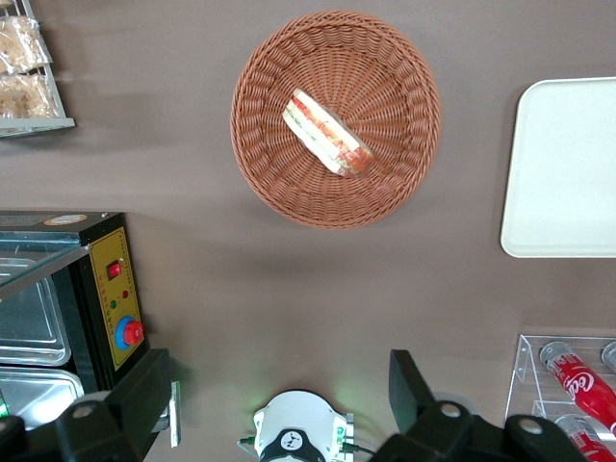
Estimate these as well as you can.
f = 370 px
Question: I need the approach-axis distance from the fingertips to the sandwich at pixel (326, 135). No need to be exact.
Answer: Something like 13in.

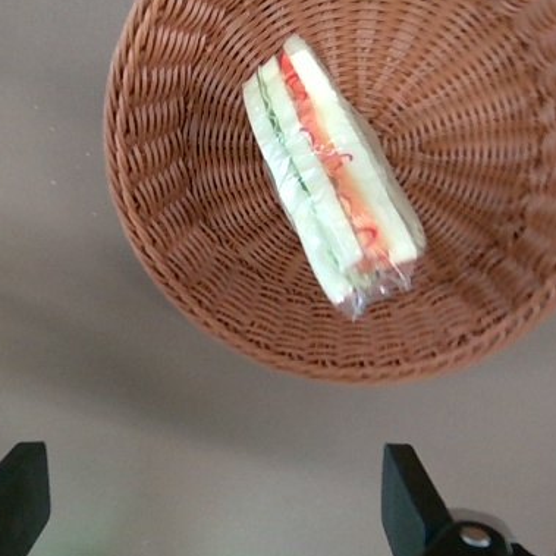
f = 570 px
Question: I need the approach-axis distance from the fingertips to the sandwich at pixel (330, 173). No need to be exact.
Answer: Something like 5in.

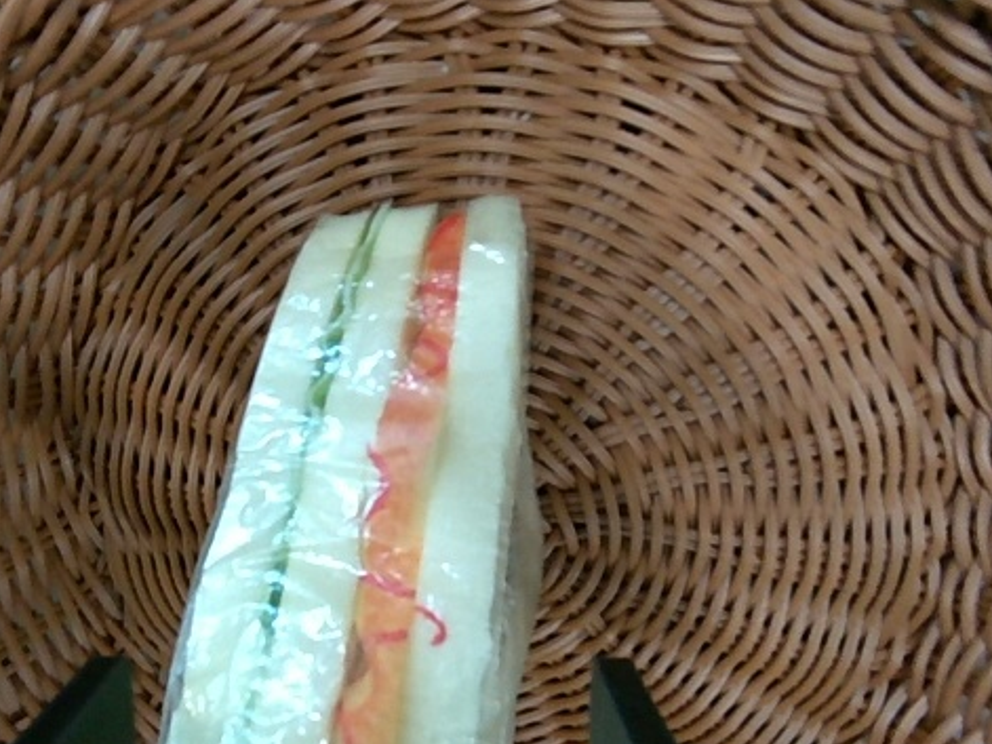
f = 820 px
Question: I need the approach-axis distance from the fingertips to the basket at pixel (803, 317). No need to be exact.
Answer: Something like 1in.

